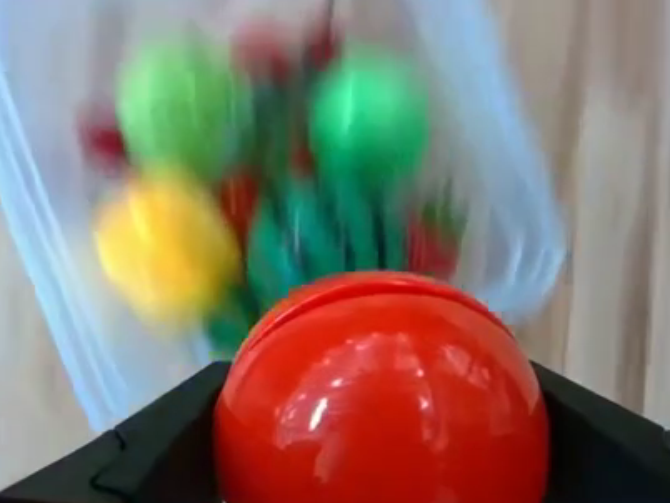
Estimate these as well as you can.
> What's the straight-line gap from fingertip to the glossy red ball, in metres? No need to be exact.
The gap is 0.04 meters.
